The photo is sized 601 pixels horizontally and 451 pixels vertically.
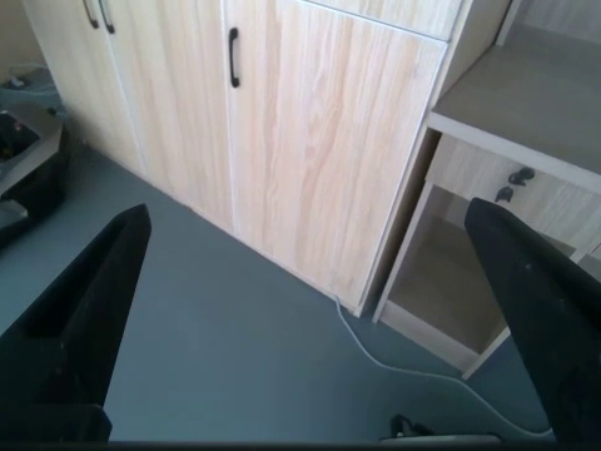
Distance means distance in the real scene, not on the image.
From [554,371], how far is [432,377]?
110.2 centimetres

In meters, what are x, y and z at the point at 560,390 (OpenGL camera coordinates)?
(0.056, -0.036, -0.093)

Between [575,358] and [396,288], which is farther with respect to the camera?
[396,288]

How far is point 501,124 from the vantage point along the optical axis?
2.264ft

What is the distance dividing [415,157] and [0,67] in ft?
5.964

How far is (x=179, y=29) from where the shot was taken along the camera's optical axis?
2.895 ft

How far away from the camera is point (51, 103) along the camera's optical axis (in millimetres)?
1614

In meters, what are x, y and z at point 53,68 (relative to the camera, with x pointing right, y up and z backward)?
(-0.805, 0.511, -1.272)

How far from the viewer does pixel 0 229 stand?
1148mm

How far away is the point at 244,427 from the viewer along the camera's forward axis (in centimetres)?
96.8

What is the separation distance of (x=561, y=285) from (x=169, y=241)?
4.224 feet

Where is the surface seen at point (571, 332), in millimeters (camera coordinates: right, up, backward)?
(56, -22, -89)

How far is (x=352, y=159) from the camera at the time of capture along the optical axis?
0.843 m

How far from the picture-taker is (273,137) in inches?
36.20

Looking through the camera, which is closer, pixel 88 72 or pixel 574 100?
pixel 574 100

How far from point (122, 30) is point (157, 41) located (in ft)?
0.403

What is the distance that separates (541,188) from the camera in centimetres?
69.0

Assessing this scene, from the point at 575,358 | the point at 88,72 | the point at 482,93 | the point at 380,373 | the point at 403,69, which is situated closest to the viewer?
the point at 575,358

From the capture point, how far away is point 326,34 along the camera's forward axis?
28.11 inches

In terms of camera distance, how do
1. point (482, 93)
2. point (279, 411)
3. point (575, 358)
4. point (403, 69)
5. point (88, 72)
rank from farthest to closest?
point (88, 72) > point (279, 411) > point (482, 93) > point (403, 69) > point (575, 358)

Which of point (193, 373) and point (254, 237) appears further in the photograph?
point (254, 237)

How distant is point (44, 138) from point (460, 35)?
46.77 inches

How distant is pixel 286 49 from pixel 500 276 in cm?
74.4
